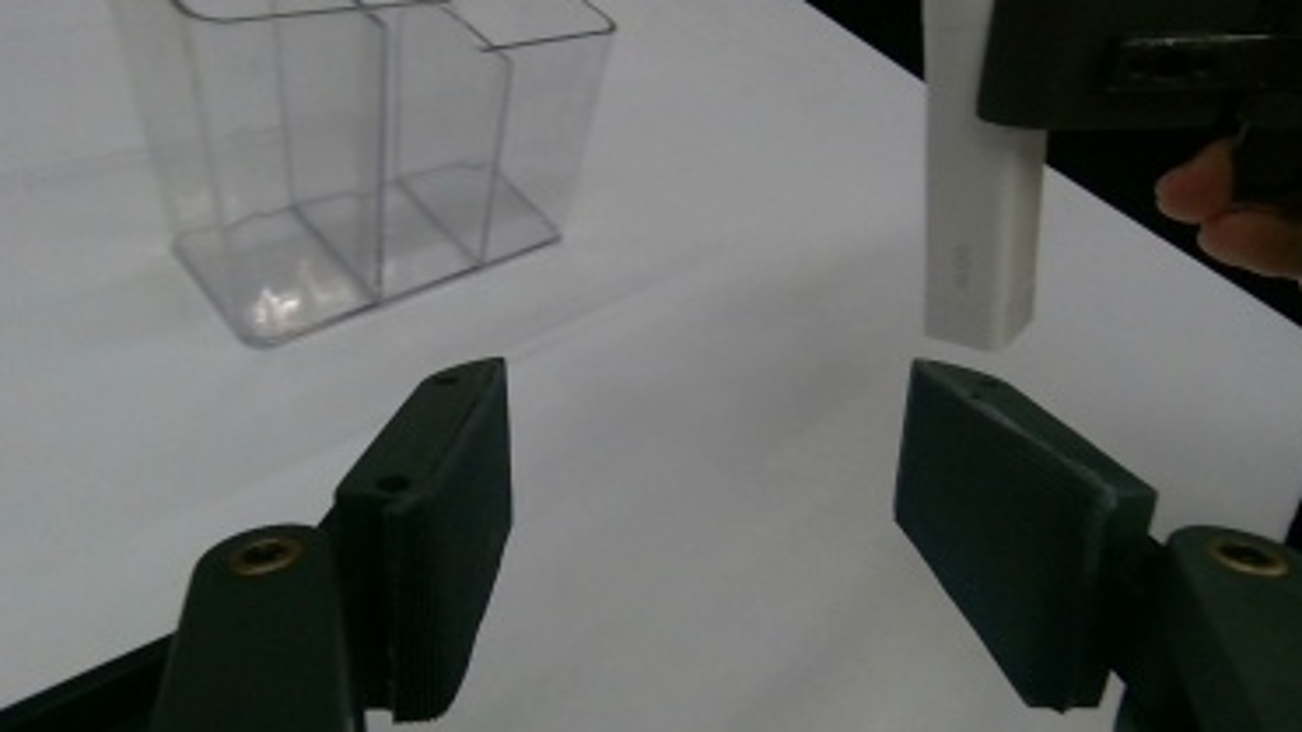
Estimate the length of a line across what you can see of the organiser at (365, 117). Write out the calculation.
True size: about 12.8 cm
Opposite edges: (155, 166), (575, 166)
Size in the image = 575 - 155 = 420 px
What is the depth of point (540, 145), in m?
0.25
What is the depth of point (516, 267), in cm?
28.9
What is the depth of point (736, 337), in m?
0.30
